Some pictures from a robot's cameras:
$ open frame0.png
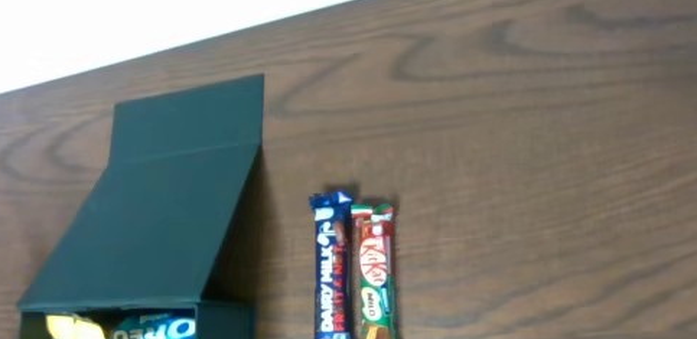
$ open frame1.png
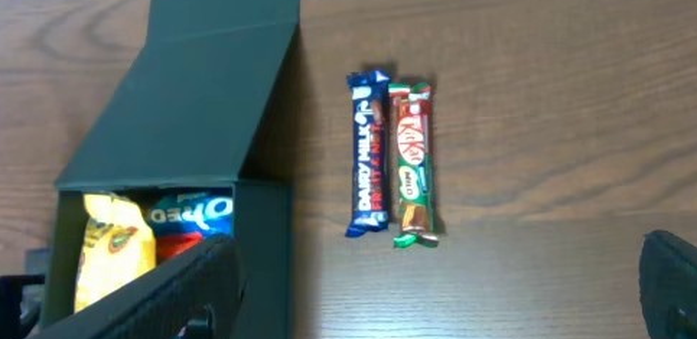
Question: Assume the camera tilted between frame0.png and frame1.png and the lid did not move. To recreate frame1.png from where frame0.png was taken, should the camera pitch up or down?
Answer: Down.

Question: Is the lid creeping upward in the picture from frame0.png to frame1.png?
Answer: Yes.

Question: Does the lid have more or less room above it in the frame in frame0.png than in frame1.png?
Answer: More.

